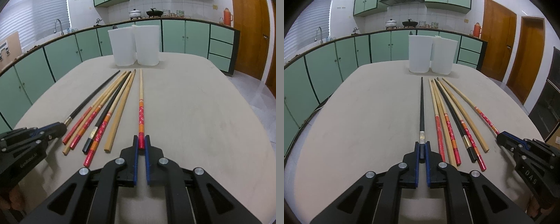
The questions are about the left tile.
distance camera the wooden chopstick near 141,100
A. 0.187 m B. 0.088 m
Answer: A
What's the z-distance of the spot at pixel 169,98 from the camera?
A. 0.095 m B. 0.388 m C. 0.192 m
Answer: C
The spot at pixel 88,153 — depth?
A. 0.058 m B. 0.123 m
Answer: B
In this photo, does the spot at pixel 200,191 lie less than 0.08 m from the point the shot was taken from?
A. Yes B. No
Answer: A
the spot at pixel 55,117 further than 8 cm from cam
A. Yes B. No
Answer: A
